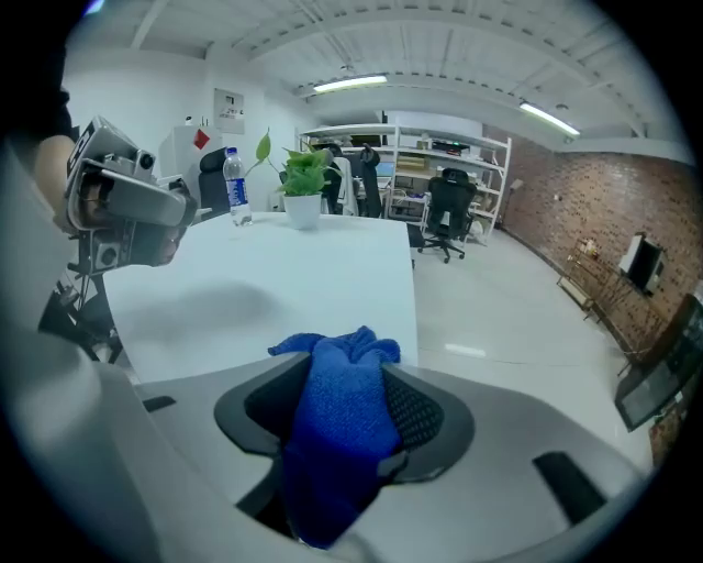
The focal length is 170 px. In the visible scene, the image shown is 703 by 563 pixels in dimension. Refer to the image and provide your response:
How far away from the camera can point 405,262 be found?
27.2 cm

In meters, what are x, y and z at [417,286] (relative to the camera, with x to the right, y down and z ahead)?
(0.683, 0.095, 1.574)

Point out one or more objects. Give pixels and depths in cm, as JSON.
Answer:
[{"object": "cloth", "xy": [338, 412], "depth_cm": 7.5}]

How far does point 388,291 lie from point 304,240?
22.9cm

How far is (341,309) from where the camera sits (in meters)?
0.17

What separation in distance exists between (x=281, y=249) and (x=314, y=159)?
8.28 inches

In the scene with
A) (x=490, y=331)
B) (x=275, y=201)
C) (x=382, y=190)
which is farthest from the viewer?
(x=275, y=201)

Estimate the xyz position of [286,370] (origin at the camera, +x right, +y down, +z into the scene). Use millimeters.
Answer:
(-33, 50, 79)

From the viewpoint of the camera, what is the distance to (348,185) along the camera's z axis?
1398 millimetres

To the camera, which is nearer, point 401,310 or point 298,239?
point 401,310

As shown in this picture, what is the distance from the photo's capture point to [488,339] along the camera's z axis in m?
1.03

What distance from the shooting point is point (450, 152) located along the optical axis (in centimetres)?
217.8

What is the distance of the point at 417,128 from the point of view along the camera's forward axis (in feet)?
7.04

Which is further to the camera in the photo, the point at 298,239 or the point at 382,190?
the point at 382,190

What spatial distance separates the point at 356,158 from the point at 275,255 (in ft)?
8.60

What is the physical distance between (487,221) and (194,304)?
3825 millimetres

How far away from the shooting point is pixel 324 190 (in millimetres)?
1532

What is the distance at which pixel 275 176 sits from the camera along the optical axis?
2.56 meters
